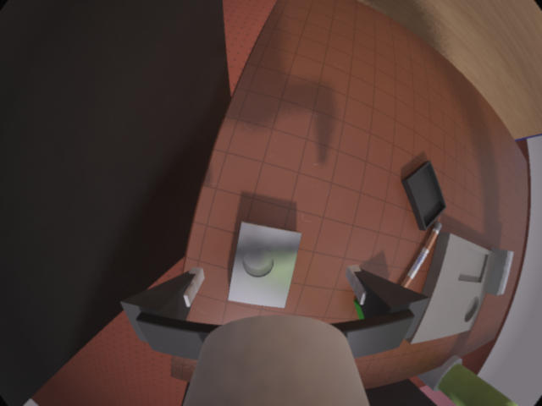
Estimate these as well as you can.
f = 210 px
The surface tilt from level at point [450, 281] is 0°.
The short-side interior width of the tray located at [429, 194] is 1.9 inches.
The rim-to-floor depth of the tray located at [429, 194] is 0.3 inches.
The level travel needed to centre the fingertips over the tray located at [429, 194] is 7.7 inches.
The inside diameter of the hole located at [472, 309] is 2.0 inches.
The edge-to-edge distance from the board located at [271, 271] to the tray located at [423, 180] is 5.1 inches.
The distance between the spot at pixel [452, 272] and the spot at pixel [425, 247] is 2.7 inches.
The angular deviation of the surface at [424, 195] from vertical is 90°.
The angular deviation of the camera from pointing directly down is 7°.
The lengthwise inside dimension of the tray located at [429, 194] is 2.4 inches.
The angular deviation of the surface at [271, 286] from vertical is 90°.
